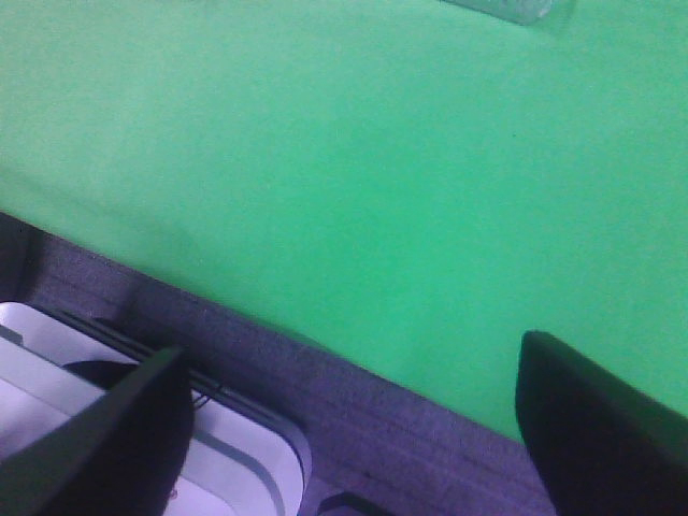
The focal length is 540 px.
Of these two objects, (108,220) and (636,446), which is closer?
(636,446)

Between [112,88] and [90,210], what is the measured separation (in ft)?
0.266

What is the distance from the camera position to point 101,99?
1.149 feet

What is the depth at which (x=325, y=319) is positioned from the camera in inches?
12.45

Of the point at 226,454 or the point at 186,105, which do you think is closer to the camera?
the point at 186,105

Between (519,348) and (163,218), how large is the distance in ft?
0.740

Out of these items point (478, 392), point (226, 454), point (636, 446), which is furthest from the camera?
point (226, 454)

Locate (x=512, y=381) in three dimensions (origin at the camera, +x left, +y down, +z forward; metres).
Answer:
(-0.094, 0.080, 0.304)

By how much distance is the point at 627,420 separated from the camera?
0.269 feet

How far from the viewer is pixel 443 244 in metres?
0.321

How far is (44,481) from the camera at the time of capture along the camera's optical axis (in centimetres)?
6.9

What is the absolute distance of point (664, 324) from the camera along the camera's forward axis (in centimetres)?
30.6

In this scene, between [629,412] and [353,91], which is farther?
[353,91]

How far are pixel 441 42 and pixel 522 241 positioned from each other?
137 millimetres

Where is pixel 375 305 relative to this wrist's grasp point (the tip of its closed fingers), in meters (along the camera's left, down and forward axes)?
(-0.018, 0.008, 0.196)

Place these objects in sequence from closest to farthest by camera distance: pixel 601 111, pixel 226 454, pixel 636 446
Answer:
pixel 636 446
pixel 601 111
pixel 226 454

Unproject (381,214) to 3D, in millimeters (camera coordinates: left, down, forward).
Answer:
(-22, -15, 327)

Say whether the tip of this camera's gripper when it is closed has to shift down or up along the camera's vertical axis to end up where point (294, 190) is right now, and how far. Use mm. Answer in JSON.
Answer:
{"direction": "up", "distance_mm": 61}

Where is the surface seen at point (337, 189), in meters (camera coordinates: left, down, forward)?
(0.004, -0.031, 0.331)

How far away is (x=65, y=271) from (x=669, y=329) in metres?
1.102

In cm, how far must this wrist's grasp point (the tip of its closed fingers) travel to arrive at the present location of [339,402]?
86.4

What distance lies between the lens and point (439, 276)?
1.043 ft

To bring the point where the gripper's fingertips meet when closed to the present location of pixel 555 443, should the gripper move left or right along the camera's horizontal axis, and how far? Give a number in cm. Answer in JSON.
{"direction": "right", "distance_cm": 3.9}

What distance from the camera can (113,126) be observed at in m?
0.346

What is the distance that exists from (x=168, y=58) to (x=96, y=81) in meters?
0.049

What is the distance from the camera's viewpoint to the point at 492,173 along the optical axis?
328 millimetres

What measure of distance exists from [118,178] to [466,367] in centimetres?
24.0
